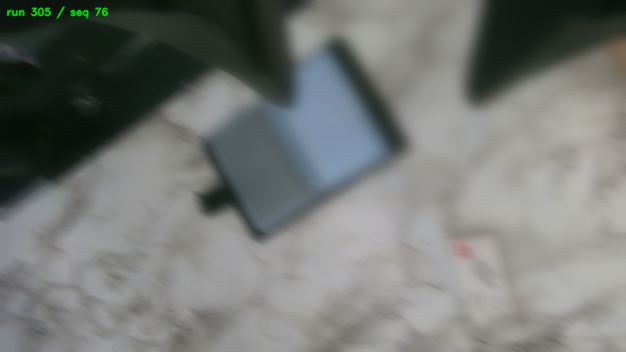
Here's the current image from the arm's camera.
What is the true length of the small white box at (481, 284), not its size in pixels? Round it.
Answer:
It measures roughly 6 centimeters.
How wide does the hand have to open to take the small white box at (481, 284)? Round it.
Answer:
It's about 3 centimeters across.
